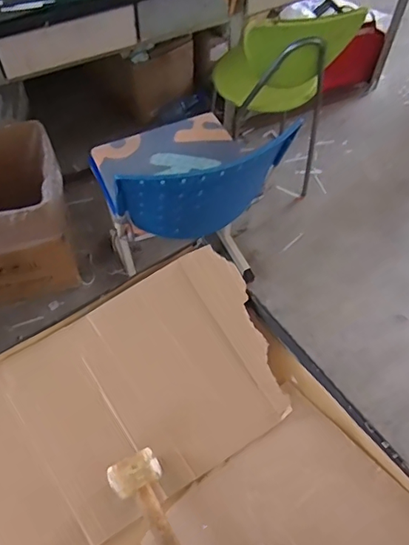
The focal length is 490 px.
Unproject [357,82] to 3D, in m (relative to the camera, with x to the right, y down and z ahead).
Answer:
(0.683, -0.848, 2.270)

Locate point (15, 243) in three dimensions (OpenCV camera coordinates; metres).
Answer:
(-0.539, -0.081, 1.386)

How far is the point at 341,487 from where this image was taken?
0.61 m

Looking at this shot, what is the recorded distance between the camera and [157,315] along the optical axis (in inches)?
28.44

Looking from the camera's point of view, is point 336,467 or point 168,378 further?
point 168,378

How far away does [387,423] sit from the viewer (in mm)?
1573

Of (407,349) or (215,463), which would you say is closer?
(215,463)

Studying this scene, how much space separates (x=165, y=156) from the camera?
4.697 ft

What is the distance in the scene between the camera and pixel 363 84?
2339mm

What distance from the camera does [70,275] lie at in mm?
1682

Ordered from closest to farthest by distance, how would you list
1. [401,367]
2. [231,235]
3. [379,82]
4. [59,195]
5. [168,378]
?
[168,378] → [59,195] → [401,367] → [231,235] → [379,82]

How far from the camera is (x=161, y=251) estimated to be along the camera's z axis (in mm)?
1791

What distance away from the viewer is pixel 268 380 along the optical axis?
676 millimetres

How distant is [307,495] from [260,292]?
1.11 meters

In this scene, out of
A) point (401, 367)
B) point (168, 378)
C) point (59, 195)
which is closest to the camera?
point (168, 378)

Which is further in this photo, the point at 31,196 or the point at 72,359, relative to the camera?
the point at 31,196

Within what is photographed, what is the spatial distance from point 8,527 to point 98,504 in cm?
11.1

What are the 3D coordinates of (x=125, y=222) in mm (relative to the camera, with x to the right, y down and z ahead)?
(-199, -125, 1226)

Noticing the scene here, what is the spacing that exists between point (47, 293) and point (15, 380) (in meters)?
1.01

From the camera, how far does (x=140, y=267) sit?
180.6 centimetres

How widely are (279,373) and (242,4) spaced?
4.789 ft

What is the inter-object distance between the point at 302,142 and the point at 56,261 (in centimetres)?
112.5

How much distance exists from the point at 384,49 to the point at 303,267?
1.18 meters
